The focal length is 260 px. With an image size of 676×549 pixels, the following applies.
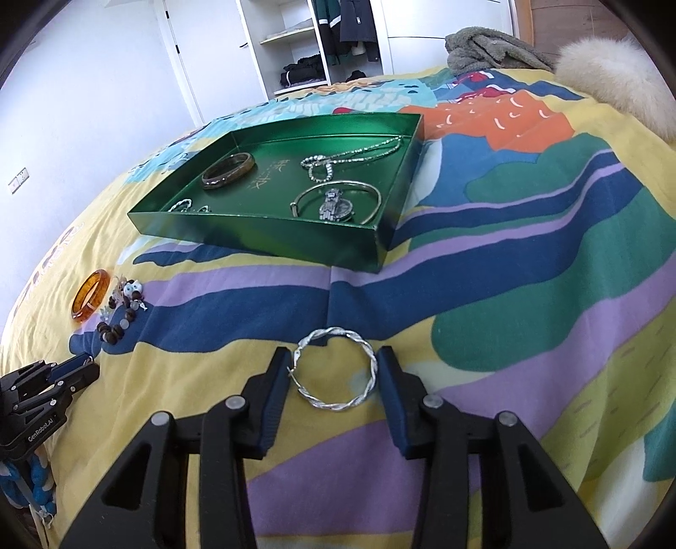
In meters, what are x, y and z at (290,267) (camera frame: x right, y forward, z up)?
(-0.027, 0.159, 0.010)

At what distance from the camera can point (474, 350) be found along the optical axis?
9.8 cm

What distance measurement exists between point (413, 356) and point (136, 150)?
2400 millimetres

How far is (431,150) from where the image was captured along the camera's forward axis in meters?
0.20

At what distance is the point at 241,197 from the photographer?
0.785 ft

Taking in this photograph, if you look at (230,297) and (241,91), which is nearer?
(230,297)

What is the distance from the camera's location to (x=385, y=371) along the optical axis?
0.10m

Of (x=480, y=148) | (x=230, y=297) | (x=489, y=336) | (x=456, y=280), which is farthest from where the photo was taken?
(x=480, y=148)

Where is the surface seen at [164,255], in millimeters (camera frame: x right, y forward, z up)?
(-158, 202, 27)

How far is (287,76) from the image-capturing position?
1231 mm

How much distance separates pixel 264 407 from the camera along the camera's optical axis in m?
0.07

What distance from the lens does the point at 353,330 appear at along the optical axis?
4.80 inches

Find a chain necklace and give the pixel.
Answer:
(351, 156)

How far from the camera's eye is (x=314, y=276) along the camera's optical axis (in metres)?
0.15

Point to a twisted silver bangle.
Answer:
[336,370]

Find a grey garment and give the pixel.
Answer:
(490,51)

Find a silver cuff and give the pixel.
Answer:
[338, 186]

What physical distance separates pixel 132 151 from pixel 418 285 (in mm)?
2361

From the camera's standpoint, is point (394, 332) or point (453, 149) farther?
point (453, 149)

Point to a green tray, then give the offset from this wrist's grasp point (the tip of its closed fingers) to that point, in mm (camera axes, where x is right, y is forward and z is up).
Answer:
[254, 235], offset (-54, 35, 69)

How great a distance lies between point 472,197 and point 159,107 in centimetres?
261.8

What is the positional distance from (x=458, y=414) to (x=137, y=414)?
0.557 feet

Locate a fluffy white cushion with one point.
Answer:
(613, 76)
